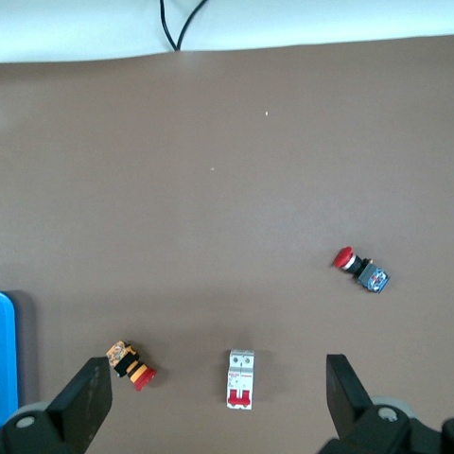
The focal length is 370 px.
From this photo, how wide is the white breaker at x=238, y=397 in centimetres?
Approx. 3.5 centimeters.

What depth would a depth sensor at the camera report for the white breaker at x=238, y=397 in centimetres?
Approx. 50.7 centimeters.

How much length does the white breaker at x=238, y=397 have in centimetres?
Approx. 7.8 centimeters.

